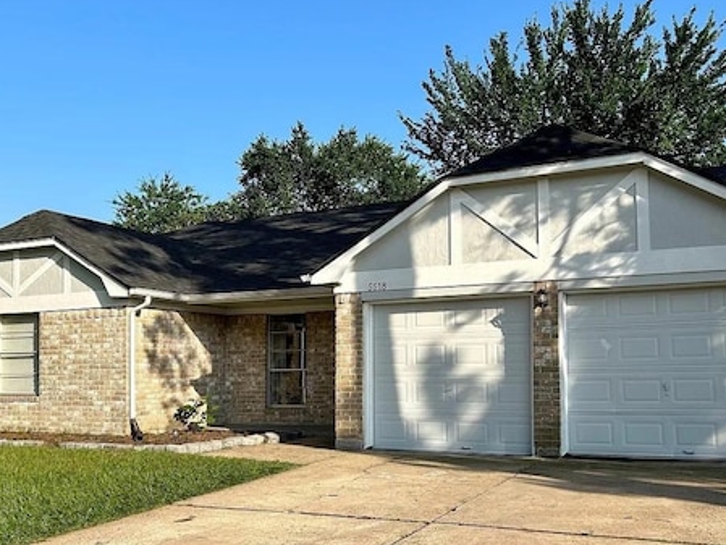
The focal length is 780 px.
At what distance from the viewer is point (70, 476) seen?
962 cm

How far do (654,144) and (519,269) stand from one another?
23.2 m

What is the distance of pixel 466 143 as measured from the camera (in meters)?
36.1

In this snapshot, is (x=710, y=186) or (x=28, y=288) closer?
(x=710, y=186)

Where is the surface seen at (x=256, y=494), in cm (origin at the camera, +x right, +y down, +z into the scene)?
(-116, 240, 838)

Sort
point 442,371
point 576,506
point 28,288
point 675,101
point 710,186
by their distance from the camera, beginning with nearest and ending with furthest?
point 576,506 → point 710,186 → point 442,371 → point 28,288 → point 675,101

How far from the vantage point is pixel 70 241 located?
1479 centimetres

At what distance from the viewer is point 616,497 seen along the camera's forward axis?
7820 mm

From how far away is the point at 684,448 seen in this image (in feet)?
34.0

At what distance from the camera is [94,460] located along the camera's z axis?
11.3 meters

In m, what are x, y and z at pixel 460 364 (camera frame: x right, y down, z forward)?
(1.49, 1.41, 11.94)

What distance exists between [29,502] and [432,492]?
165 inches

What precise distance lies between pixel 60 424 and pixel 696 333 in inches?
438

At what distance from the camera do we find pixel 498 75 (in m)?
34.8

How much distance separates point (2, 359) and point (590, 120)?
25451mm

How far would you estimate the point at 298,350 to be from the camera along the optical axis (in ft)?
50.9

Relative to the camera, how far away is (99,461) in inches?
435

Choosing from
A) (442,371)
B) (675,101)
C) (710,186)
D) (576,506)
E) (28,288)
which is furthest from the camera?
(675,101)

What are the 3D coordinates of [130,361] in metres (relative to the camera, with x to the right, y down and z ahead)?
(-4.15, 1.59, 13.88)

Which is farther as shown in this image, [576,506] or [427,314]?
[427,314]

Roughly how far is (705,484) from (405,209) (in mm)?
5808

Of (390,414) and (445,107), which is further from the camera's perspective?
(445,107)

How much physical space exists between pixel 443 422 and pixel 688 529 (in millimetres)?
5813
